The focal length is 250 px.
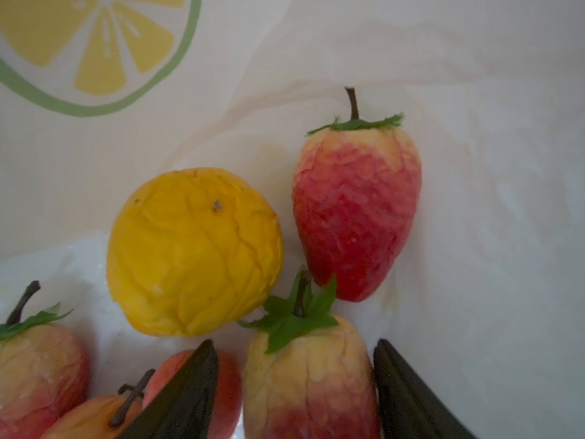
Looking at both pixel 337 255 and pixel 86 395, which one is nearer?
pixel 337 255

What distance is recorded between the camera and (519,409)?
4.09 inches

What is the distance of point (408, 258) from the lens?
123 mm

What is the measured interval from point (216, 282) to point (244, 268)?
0.40 inches

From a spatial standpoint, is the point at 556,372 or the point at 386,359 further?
the point at 556,372

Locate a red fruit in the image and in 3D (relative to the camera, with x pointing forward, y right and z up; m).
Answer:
[230,387], at (0.098, -0.024, -0.062)

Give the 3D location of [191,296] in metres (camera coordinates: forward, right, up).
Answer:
(0.080, -0.032, -0.023)

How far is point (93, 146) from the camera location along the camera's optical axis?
0.577 feet

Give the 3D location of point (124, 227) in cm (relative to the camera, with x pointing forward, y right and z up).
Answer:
(8.4, -5.7, -0.2)

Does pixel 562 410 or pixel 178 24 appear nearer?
pixel 562 410

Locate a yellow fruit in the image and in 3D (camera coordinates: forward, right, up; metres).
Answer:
(194, 251), at (0.080, -0.032, -0.010)

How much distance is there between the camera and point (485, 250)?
0.118 metres

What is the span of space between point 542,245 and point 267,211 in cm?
12.8

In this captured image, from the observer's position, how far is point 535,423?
10.2cm

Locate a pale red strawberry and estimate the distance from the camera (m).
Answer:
(308, 383), 0.077 m

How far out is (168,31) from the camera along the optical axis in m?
0.188

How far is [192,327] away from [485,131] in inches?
6.40

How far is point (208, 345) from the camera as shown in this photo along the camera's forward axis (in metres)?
0.088

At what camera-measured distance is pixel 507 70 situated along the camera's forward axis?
133 millimetres
